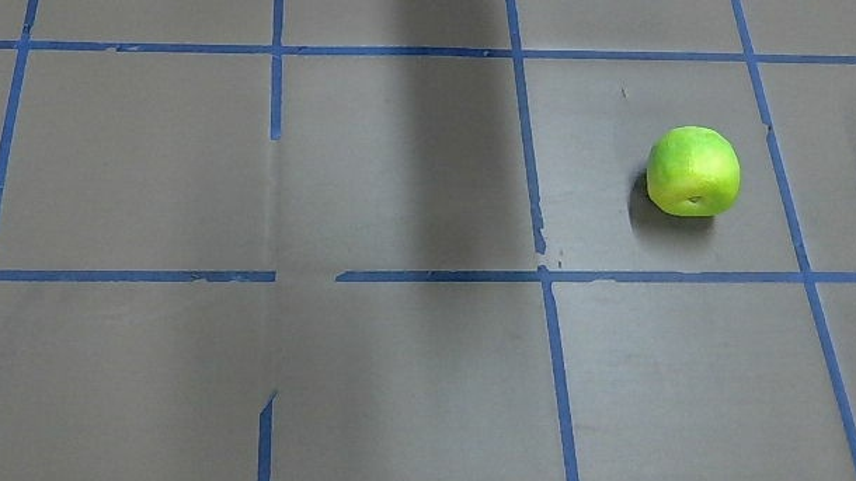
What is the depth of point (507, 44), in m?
0.985
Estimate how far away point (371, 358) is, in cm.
82.1
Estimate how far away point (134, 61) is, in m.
0.954
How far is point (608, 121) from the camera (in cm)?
94.6
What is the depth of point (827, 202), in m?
0.910
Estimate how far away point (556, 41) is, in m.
0.992
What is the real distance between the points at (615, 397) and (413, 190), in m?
0.249
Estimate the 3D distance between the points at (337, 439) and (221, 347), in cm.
12.5
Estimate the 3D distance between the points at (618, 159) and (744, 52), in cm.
19.4
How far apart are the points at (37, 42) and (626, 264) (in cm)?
59.7
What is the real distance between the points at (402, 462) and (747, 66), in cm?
53.0
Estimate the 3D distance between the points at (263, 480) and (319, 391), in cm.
8.2
